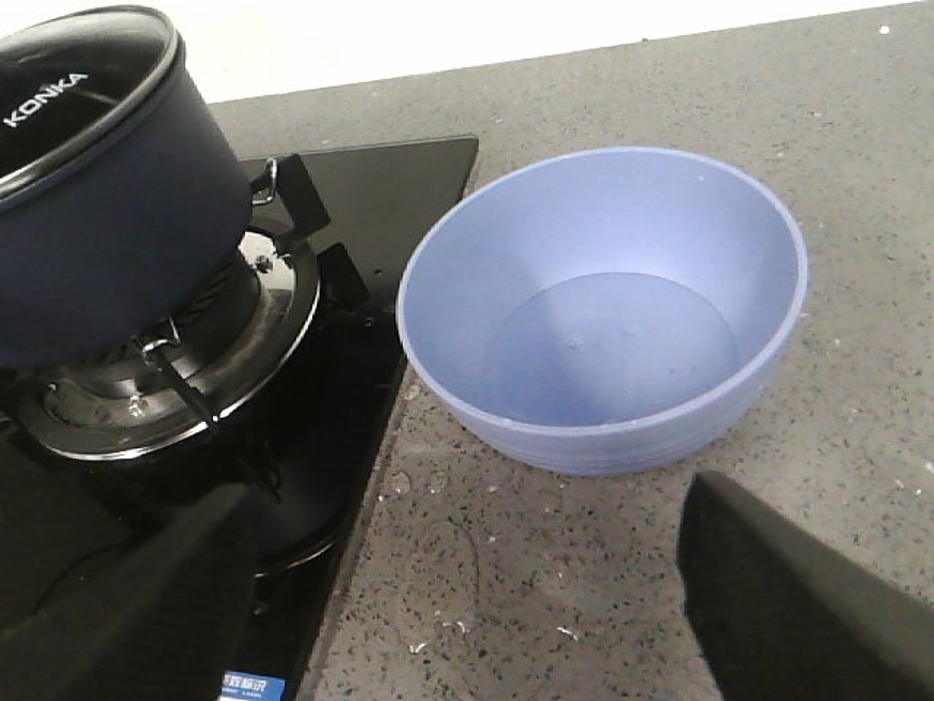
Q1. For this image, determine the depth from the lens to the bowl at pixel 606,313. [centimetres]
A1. ~32.5 cm

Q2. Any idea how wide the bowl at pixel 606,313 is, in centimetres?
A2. ~13.9 cm

